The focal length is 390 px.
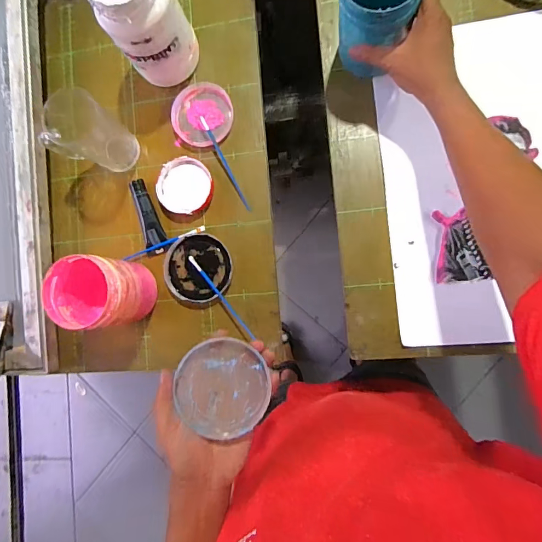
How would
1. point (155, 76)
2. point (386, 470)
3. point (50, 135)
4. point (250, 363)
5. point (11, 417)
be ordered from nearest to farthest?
point (386, 470)
point (250, 363)
point (50, 135)
point (155, 76)
point (11, 417)

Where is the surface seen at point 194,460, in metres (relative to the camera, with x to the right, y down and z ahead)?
(-0.071, 0.173, 0.355)

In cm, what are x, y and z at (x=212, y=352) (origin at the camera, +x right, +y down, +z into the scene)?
(-5.8, 8.0, 38.0)

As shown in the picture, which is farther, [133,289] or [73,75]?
[73,75]

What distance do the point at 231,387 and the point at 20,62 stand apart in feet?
1.84

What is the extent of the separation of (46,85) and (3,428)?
1.51 metres

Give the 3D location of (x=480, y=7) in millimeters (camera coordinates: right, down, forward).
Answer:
(283, -358, 536)

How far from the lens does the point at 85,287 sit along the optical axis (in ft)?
1.68

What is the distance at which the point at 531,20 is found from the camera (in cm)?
53.2

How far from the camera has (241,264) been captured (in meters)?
0.55

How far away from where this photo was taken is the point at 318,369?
55.61 inches

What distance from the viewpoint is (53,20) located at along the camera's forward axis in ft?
2.00

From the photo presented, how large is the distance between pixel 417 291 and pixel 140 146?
0.45 m

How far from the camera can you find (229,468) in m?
0.37

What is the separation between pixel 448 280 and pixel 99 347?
0.50 metres

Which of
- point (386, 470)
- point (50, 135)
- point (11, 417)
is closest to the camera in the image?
point (386, 470)

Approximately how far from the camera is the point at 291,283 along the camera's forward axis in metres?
1.44

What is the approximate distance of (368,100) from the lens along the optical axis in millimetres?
537

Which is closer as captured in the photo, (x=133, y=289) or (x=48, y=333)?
(x=133, y=289)

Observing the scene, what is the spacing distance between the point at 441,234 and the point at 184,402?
0.38 m

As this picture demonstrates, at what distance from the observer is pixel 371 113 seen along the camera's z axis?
539 mm

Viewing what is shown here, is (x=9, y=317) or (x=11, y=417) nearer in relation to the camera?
(x=9, y=317)

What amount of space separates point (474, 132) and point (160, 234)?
40.9 centimetres
